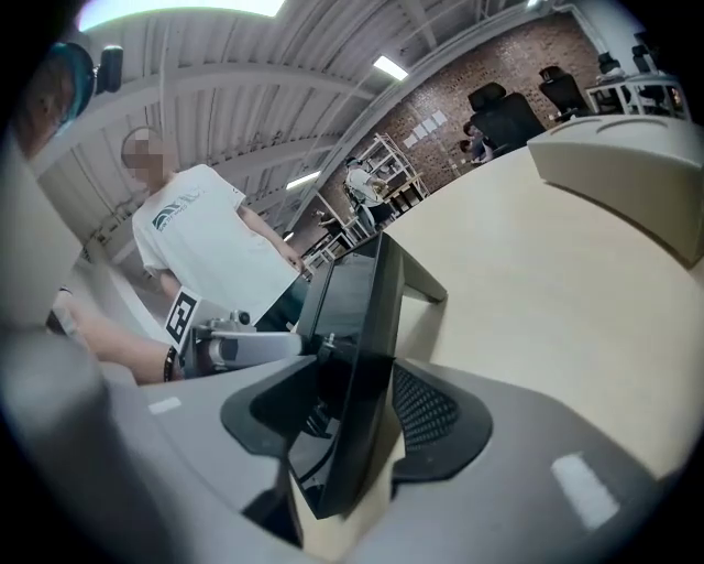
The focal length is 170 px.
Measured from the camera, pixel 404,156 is 3462 mm away.
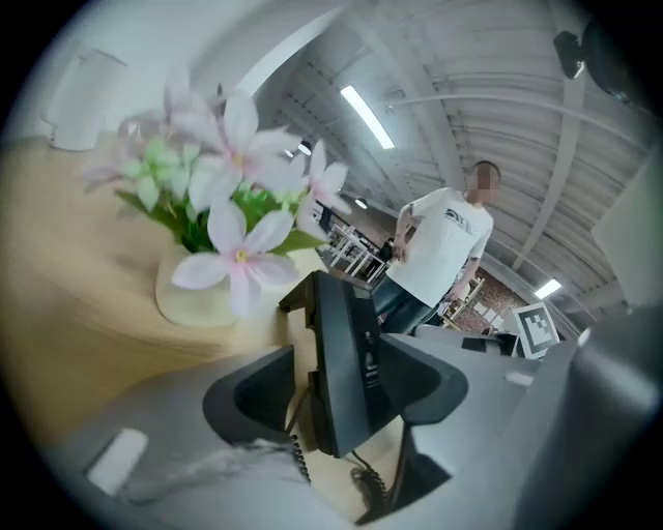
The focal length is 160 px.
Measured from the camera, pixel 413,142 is 2323 mm away.
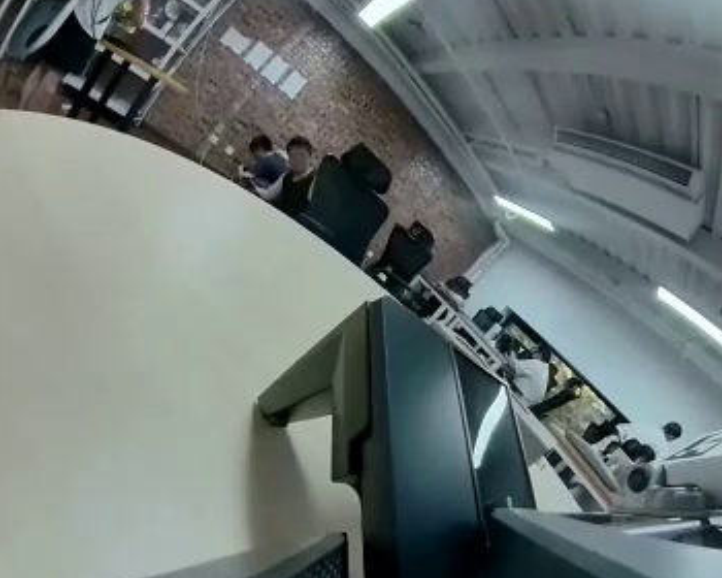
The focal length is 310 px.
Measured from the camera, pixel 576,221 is 3946 mm away.
